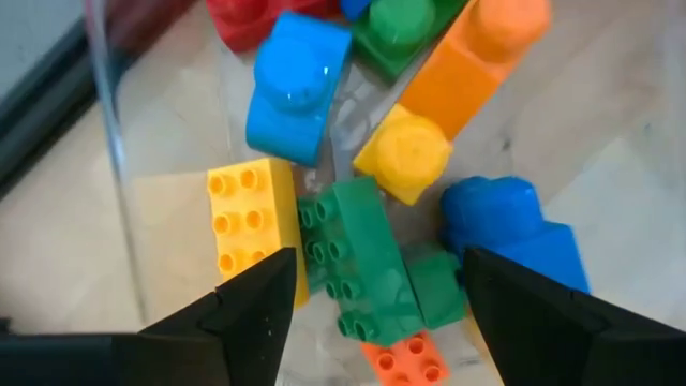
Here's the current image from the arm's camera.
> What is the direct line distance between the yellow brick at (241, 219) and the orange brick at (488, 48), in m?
0.119 m
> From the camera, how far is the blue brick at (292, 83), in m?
0.128 m
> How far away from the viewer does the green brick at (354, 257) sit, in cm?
13.9 cm
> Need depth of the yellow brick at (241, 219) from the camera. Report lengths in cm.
14.4 cm
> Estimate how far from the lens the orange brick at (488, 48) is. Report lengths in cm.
13.4 cm
